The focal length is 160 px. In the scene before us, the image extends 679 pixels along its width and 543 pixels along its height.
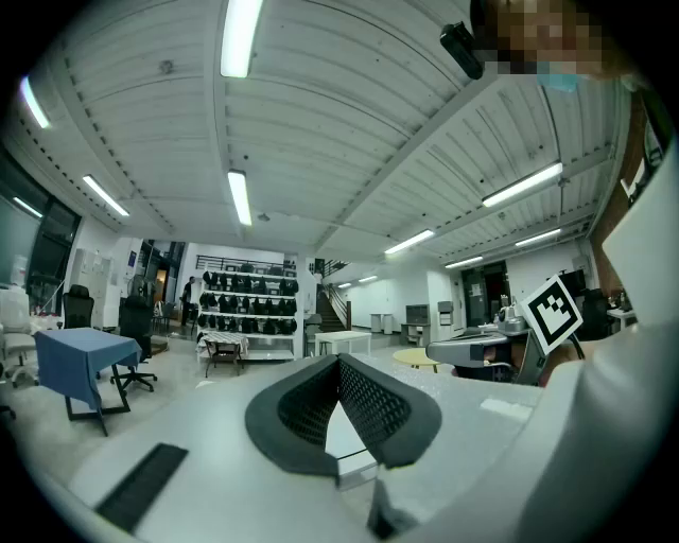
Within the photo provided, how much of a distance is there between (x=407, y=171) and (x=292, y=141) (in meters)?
1.480

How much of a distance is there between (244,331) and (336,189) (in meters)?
3.095

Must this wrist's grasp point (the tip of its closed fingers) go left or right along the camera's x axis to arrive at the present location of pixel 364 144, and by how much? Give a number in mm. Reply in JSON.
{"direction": "right", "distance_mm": 294}

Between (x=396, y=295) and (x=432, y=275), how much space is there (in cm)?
142.1

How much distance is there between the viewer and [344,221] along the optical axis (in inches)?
109.70

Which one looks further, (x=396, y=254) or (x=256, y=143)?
(x=396, y=254)

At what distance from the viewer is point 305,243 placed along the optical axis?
13.642 ft

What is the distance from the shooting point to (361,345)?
14.820 feet

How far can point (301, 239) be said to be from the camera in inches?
154.49

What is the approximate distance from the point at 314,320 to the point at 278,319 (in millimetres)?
1209

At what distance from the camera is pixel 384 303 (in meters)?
5.806

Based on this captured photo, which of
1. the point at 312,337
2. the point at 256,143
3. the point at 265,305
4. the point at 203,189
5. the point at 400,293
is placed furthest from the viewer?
the point at 400,293

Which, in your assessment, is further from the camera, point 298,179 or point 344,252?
point 344,252

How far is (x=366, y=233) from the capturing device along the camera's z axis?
3.654 m

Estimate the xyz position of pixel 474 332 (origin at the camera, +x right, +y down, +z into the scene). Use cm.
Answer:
(514.3, 218.8, 473.7)

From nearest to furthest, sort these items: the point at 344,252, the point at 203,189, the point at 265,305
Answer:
the point at 203,189
the point at 265,305
the point at 344,252

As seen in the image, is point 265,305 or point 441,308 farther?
point 441,308

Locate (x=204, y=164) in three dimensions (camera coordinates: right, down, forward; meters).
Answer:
(-1.741, -1.434, 1.488)

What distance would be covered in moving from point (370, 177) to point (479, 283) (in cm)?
591.0

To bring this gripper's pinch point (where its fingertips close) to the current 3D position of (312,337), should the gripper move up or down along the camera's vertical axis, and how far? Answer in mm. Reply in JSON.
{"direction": "down", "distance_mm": 1586}

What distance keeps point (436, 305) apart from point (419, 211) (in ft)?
10.780

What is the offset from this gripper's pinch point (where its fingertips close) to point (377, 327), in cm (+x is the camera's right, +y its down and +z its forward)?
(145.8, 191.0, 556.9)

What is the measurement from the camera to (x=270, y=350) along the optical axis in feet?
11.063

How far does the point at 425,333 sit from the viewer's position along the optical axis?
4236 millimetres

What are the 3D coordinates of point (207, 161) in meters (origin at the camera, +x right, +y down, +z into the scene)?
(-1.660, -1.441, 1.456)

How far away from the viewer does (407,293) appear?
5.121m

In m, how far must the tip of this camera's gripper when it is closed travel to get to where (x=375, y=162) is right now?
2.229
